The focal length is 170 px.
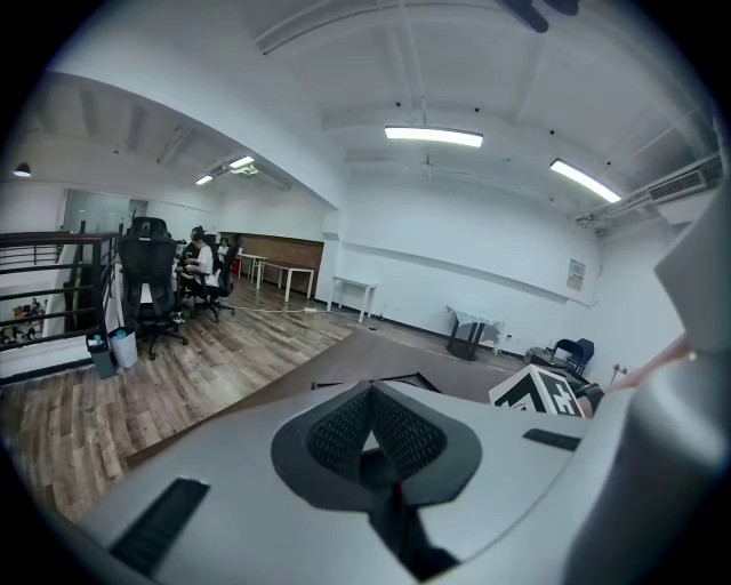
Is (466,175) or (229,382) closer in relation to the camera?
(229,382)

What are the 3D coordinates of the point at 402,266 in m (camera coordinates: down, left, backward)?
(-0.558, -0.707, -3.535)

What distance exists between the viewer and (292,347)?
192.0 cm

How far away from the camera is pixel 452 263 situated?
3168 millimetres

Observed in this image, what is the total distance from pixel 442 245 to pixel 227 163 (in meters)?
5.451

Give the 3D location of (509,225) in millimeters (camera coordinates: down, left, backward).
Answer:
(-1326, -2752, -2691)

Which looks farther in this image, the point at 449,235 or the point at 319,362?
the point at 449,235

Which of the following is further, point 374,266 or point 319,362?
point 374,266

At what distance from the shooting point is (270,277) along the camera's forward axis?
487.8 cm

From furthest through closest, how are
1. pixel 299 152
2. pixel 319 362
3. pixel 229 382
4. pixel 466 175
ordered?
pixel 466 175 > pixel 299 152 > pixel 229 382 > pixel 319 362

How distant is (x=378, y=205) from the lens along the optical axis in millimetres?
3456

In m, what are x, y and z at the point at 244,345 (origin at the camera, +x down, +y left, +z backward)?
(0.585, 1.384, -1.653)

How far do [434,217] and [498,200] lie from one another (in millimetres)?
1369

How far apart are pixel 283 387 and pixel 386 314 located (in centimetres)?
346.7

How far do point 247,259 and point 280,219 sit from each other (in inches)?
75.05

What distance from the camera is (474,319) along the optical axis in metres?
2.299

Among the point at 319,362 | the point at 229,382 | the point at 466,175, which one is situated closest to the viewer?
the point at 319,362

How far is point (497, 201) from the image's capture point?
8.854 ft

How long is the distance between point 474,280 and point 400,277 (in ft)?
4.940

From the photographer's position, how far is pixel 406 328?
3608 millimetres

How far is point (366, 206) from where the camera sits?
3.541 metres

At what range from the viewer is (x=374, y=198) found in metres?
3.466

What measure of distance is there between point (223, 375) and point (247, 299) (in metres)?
2.340
